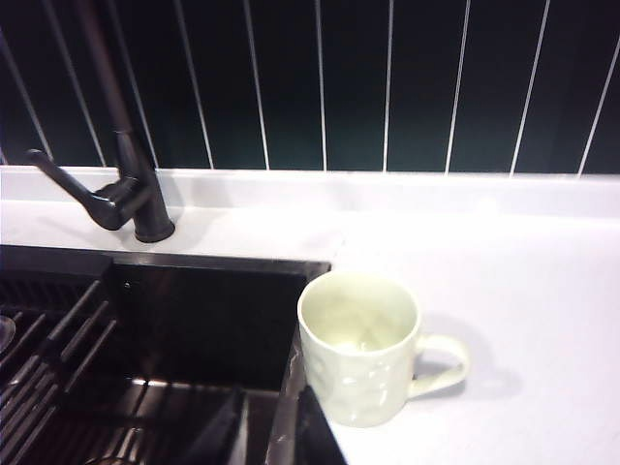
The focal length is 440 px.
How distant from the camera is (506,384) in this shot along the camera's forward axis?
0.37 metres

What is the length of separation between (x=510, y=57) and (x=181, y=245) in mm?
434

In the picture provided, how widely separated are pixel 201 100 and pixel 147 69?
7.1 cm

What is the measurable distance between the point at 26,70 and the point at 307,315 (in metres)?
0.49

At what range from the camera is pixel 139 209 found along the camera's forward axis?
0.54 m

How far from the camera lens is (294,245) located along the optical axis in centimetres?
54.1

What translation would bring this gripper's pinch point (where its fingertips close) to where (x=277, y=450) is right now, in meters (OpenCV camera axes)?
(-0.019, 0.125, 0.230)

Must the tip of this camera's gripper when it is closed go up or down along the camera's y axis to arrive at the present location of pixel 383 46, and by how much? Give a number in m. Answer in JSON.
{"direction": "up", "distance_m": 0.238}

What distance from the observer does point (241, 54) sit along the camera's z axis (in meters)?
0.51

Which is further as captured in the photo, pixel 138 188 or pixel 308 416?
pixel 138 188

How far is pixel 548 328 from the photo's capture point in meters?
0.41

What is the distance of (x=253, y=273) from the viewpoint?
493 millimetres

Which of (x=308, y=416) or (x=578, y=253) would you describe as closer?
(x=308, y=416)

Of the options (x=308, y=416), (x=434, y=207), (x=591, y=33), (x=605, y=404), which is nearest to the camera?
(x=308, y=416)

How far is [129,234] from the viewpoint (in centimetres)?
57.0

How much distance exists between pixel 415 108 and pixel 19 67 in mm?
486

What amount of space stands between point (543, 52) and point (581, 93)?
0.07 m

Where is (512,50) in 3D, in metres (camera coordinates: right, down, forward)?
(0.208, -0.190, 0.468)

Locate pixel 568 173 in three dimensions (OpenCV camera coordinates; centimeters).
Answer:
(30.6, -6.9, 53.6)

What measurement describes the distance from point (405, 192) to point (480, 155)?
98 mm

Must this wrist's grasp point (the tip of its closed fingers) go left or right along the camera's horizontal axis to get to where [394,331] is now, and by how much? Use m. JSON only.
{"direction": "right", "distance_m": 0.074}

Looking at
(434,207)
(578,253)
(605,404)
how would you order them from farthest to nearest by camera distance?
(434,207), (578,253), (605,404)

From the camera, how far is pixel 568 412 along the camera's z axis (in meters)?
0.34

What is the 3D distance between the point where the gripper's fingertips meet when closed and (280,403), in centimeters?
28.3

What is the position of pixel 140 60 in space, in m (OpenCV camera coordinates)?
(-0.208, -0.203, 0.527)

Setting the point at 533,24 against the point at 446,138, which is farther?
the point at 446,138

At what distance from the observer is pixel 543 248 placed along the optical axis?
0.51 m
